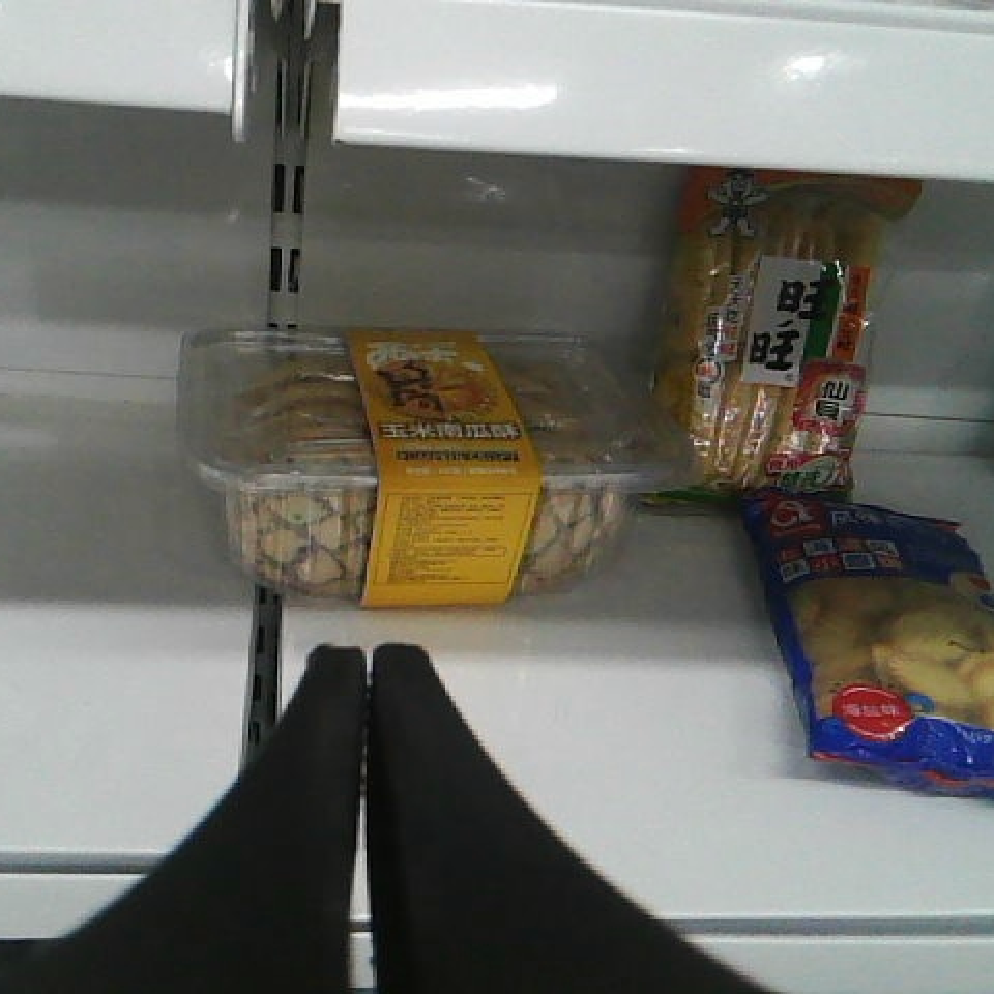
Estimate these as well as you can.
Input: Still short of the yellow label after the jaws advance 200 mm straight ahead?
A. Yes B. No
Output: A.
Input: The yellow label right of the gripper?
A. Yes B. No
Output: A.
